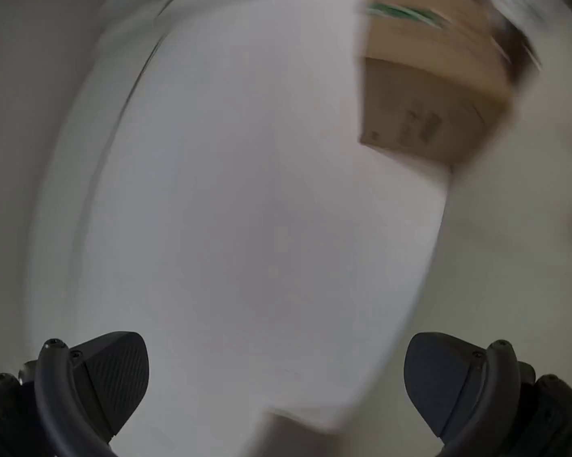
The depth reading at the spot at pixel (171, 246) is one hundred thirty-one centimetres.
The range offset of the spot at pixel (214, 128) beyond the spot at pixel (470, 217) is sixty-seven centimetres.
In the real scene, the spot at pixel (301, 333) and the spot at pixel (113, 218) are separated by one hundred sixty-two centimetres, point to point.
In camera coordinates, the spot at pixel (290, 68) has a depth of one hundred twenty-three centimetres.
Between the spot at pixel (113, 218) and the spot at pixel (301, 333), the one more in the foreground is the spot at pixel (301, 333).
